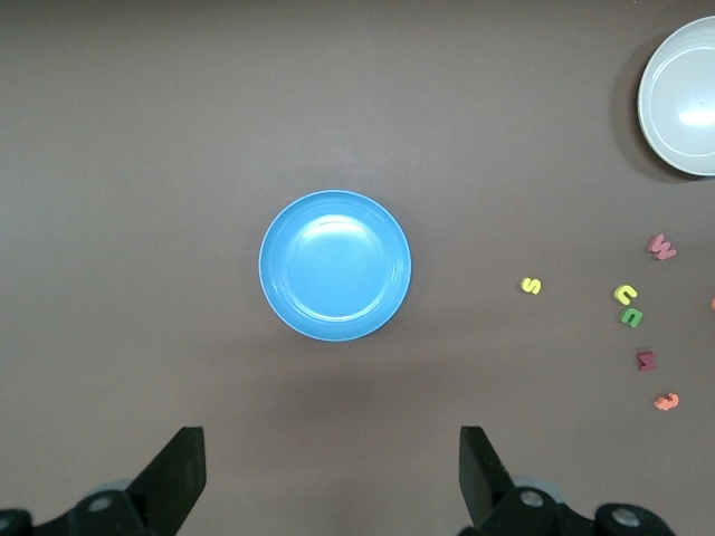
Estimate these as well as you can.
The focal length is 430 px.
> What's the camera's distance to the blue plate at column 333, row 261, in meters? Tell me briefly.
Looking through the camera, the blue plate at column 333, row 261 is about 0.583 meters away.
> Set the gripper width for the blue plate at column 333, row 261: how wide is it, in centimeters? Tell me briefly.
For the blue plate at column 333, row 261, the width is 19.7 centimeters.
